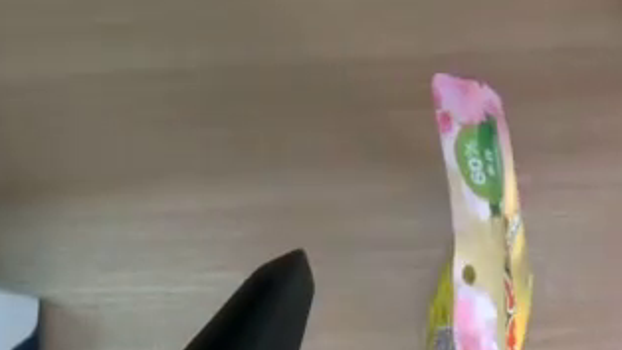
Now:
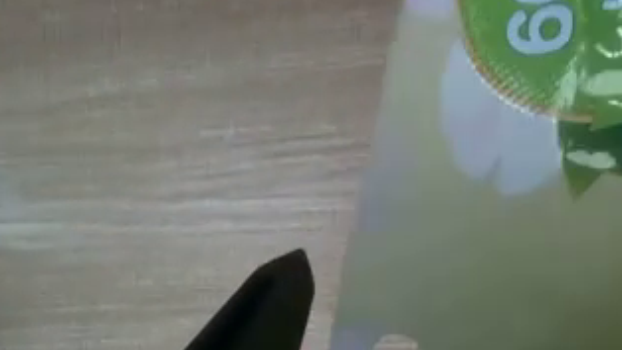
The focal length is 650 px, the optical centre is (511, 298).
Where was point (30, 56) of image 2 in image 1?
[108, 185]
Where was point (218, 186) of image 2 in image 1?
[233, 262]
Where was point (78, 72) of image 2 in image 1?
[141, 195]
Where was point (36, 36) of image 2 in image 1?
[113, 173]
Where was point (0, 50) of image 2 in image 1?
[87, 181]
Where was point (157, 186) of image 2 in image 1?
[193, 262]
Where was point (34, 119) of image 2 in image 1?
[109, 222]
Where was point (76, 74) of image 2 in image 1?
[139, 196]
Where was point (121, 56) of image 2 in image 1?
[171, 186]
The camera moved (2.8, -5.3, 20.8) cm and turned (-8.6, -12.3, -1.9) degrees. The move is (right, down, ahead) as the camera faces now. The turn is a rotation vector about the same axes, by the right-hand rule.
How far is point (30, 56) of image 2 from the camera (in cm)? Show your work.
In image 1: (108, 185)
Lens distortion: small
Corrected for the turn = (108, 185) rotated by (8.6, 12.3, 1.9) degrees = (275, 87)
Parallax in x = 275 - 30 = 245 px
Pixels from centre = 275 - 511 = -236 px
Depth = (focal length * move right - pixels from centre * move ahead) / parallax = (650 * 2.8 - (-236) * 20.8) / 245 = (1820 - (-4908.8)) / 245 = 6728.8 / 245 = 27.5 cm
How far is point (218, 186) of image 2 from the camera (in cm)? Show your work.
In image 1: (233, 262)
Lens distortion: small
Corrected for the turn = (233, 262) rotated by (8.6, 12.3, 1.9) degrees = (386, 161)
Parallax in x = 386 - 218 = 168 px
Pixels from centre = 386 - 511 = -125 px
Depth = (focal length * move right - pixels from centre * move ahead) / parallax = (650 * 2.8 - (-125) * 20.8) / 168 = (1820 - (-2600)) / 168 = 4420 / 168 = 26.3 cm
